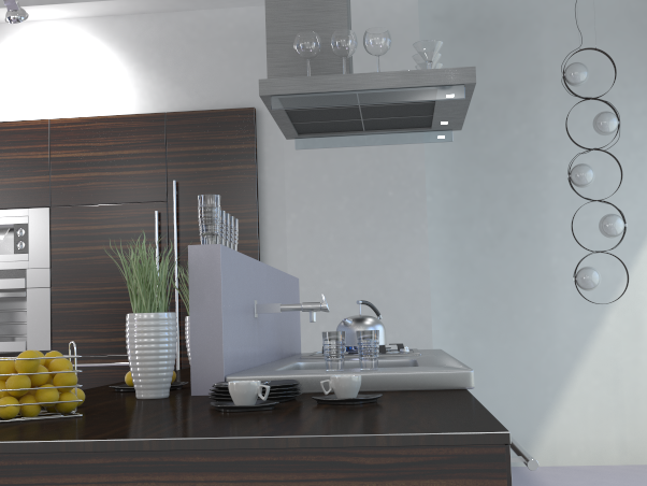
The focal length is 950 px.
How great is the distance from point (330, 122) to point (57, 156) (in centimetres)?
249

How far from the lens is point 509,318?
695 cm

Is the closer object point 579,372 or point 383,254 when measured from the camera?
point 383,254

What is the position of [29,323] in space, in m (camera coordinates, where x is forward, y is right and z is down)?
(6.28, -1.96, 0.53)

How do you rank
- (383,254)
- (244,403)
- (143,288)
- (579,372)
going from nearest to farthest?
(244,403), (143,288), (383,254), (579,372)

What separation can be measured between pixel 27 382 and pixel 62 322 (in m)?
4.25

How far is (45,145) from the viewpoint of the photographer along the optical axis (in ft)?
20.9

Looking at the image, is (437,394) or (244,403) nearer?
(244,403)

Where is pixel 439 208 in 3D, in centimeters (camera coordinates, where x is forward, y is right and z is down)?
(705, 85, -26)

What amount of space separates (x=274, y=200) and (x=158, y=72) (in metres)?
1.19

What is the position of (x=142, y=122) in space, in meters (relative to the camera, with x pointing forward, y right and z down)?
(6.34, -1.21, -0.81)

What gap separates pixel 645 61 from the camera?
7.02 metres

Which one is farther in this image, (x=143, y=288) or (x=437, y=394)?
(x=143, y=288)

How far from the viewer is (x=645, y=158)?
22.8 ft

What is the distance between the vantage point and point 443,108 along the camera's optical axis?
4.42 metres

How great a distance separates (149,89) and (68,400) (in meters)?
4.48

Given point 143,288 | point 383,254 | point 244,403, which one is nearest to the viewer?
point 244,403

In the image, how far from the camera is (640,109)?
23.0ft

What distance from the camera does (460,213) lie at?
7038 mm

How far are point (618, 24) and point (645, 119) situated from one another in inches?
28.9

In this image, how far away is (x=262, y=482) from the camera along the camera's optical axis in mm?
1688

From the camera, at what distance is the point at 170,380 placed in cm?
275

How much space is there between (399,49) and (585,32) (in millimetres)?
1645
